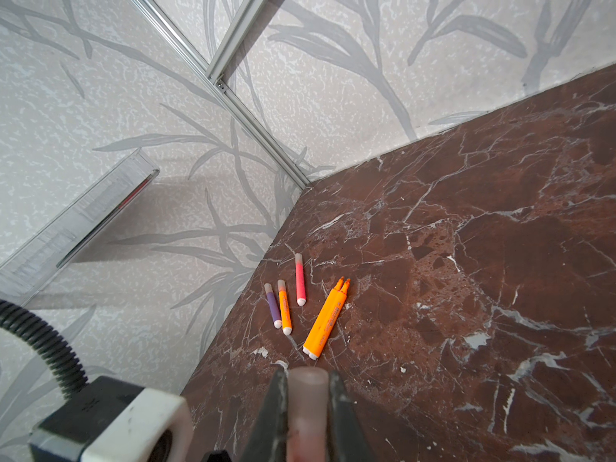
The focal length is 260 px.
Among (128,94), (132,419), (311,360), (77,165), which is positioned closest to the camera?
(132,419)

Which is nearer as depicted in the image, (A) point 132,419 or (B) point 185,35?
(A) point 132,419

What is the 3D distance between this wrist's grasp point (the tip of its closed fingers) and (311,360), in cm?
30.4

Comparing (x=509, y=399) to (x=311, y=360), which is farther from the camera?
(x=311, y=360)

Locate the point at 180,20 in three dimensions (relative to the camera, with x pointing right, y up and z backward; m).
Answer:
(-0.315, 0.488, -0.641)

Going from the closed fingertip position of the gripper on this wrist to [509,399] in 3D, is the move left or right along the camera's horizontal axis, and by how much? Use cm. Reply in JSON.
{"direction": "right", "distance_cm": 16.4}

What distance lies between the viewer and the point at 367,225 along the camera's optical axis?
1.582 ft

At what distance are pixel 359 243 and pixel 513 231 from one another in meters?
0.221

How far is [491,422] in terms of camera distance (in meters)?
0.207

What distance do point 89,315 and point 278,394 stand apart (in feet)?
2.158

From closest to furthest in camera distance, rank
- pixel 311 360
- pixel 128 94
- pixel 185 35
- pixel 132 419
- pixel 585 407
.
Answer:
pixel 132 419
pixel 585 407
pixel 311 360
pixel 128 94
pixel 185 35

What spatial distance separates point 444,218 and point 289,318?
291 mm

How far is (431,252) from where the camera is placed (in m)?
0.347

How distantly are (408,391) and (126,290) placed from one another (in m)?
0.603

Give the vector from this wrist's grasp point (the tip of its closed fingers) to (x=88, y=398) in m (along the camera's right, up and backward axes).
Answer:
(-0.088, -0.014, -0.011)

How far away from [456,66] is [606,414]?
47.1cm

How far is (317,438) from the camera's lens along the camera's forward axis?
0.063 metres

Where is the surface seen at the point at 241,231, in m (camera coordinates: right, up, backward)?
(-0.194, -0.004, -0.754)

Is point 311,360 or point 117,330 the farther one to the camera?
point 117,330

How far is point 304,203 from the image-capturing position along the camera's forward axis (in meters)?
0.750

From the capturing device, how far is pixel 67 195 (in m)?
0.532

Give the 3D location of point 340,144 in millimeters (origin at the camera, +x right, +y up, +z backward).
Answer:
(87, 215, -700)

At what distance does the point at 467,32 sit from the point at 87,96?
749 mm

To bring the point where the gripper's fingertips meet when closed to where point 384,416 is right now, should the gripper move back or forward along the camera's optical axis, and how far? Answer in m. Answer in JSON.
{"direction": "forward", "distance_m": 0.169}

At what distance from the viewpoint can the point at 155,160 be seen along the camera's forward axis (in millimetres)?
636

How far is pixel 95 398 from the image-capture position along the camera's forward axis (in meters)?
0.105

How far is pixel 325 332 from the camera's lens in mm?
374
